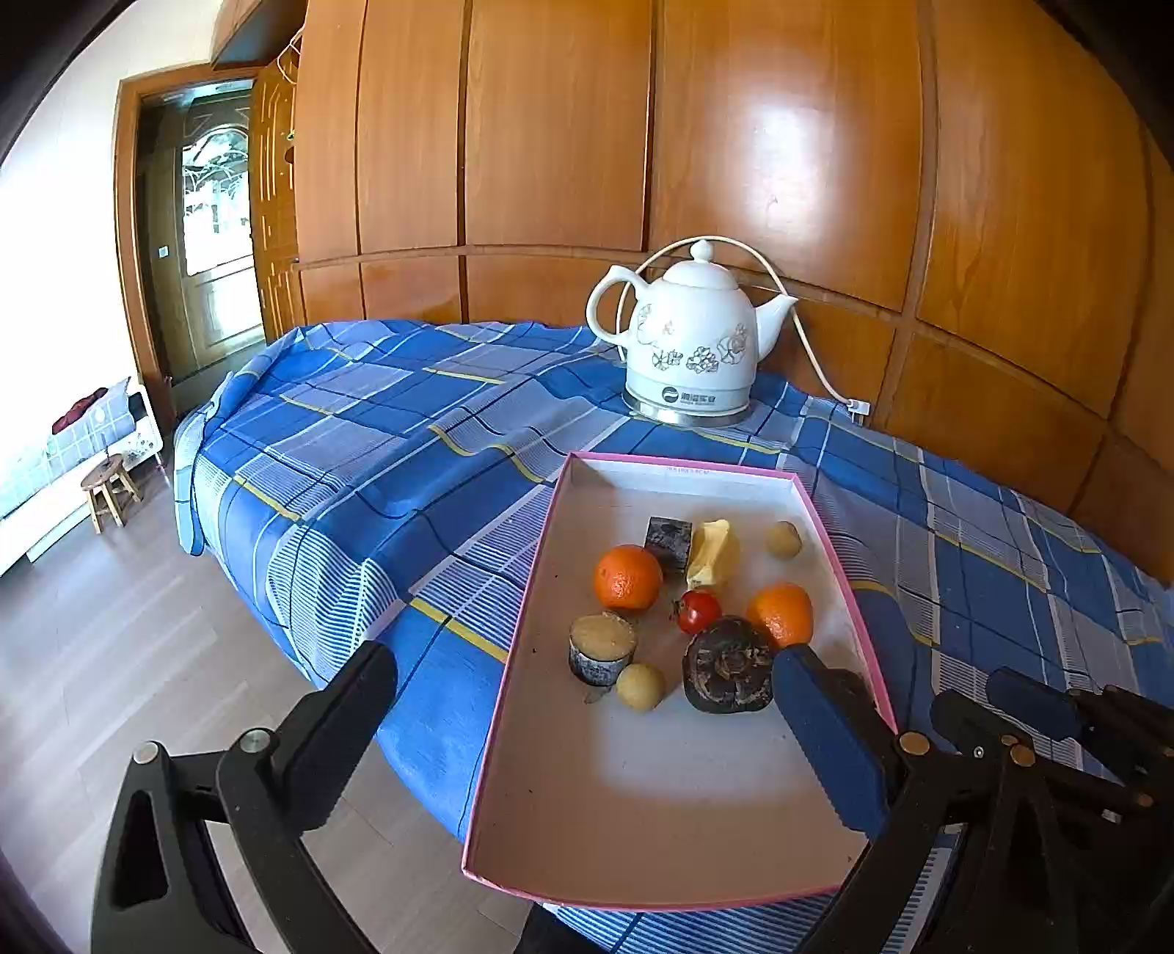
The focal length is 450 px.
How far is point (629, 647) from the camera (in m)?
0.212
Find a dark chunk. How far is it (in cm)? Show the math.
Location: (668, 541)
Endpoints: (645, 539), (690, 549)
Span in pixels = sqrt((690 - 645)**2 + (549 - 539)**2) = 46 px
Real span ~ 2.8 cm
Distance = focal length * real span / span in pixels = 450 * 2.8 / 46 = 27.4 cm
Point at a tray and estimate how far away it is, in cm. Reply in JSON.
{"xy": [588, 823], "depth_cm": 16.0}
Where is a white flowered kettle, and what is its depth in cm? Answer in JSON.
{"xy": [690, 346], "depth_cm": 42.2}
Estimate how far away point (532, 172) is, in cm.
59.0
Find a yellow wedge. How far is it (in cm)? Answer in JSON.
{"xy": [710, 551], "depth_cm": 25.7}
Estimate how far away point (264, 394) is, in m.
0.564
